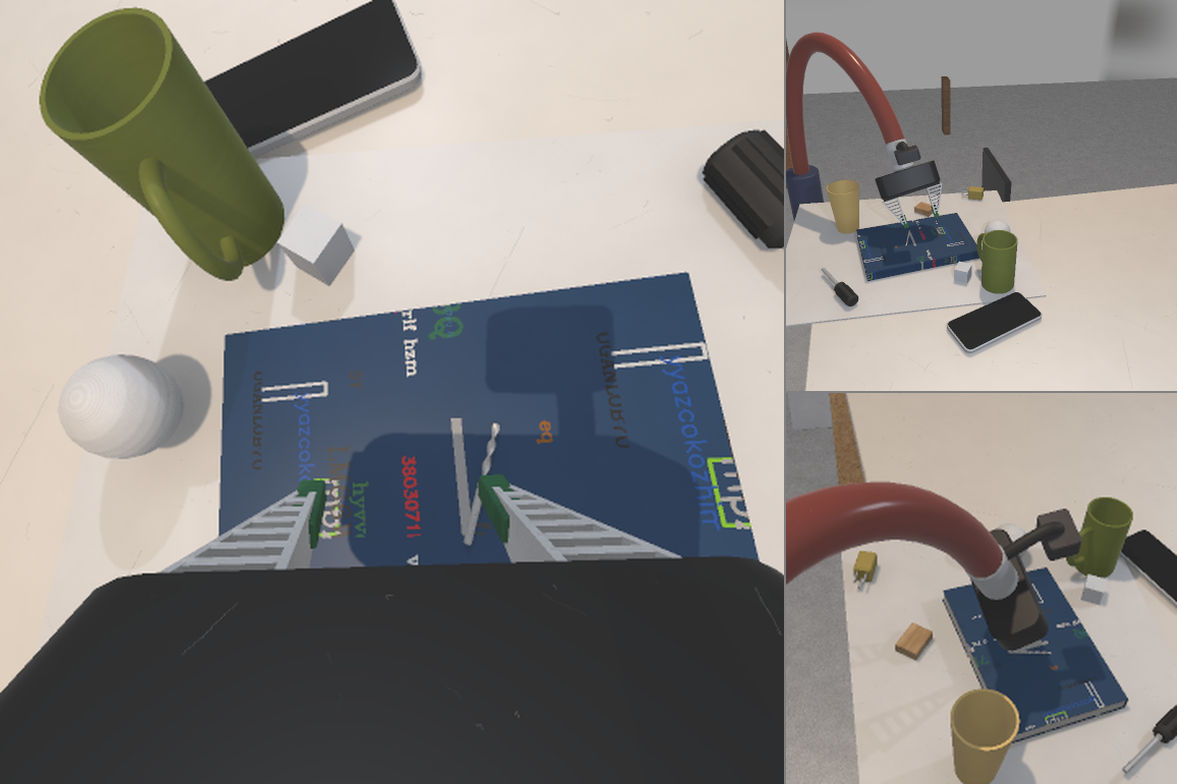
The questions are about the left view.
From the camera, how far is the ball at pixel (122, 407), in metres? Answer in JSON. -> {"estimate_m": 0.181}
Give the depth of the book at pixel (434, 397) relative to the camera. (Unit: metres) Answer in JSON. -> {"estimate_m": 0.187}
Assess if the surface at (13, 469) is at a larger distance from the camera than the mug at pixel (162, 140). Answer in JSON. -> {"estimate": true}
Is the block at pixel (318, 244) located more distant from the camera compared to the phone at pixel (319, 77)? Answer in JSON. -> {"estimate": false}
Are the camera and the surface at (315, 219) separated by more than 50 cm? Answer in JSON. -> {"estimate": false}
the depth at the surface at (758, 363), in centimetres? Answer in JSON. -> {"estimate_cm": 18.6}
